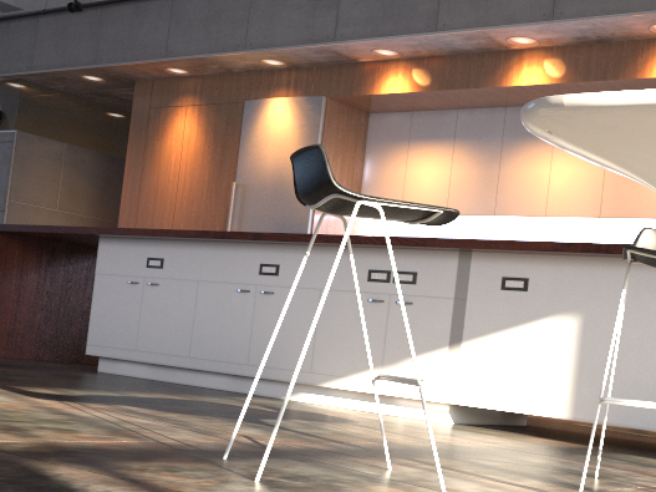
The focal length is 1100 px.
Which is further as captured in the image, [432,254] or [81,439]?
[432,254]

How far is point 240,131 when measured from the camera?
1023 centimetres

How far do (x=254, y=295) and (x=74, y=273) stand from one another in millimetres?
2673

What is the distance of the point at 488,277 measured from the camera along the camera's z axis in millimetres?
5649

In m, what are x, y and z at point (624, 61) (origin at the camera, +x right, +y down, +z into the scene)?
(2.08, -1.31, 7.69)

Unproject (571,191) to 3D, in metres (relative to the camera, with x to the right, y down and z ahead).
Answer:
(1.88, -0.43, 8.44)

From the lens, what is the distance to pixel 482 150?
29.8 feet

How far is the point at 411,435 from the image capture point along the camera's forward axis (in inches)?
182

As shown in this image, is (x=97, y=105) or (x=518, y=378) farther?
(x=97, y=105)

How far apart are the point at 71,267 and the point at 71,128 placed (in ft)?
12.3

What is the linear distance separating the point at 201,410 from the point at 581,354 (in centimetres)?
181

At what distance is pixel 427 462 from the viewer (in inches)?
136

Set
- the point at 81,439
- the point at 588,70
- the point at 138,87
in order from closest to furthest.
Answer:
the point at 81,439 < the point at 588,70 < the point at 138,87

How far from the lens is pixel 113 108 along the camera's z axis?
12747mm

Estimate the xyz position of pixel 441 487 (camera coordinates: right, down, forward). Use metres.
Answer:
(0.28, 0.60, 2.72)

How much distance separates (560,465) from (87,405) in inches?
74.9

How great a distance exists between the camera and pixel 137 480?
245cm

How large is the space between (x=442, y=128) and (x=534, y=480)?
21.0 ft

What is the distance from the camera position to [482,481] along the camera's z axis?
306 centimetres

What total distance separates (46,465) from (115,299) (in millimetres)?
5130

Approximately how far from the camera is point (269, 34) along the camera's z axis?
9.42 metres

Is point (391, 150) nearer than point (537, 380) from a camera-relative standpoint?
No

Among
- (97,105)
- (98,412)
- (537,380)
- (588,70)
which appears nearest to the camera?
(98,412)
